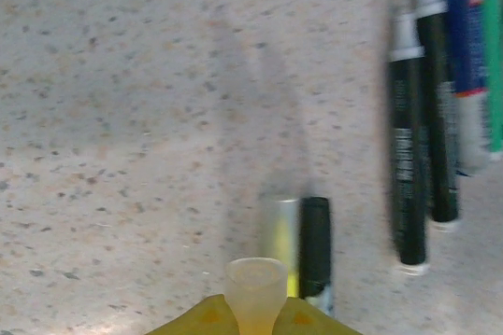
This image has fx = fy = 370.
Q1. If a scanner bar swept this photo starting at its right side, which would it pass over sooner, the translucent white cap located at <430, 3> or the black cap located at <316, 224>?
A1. the translucent white cap

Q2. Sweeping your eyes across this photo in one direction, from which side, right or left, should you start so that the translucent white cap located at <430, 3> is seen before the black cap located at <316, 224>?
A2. right

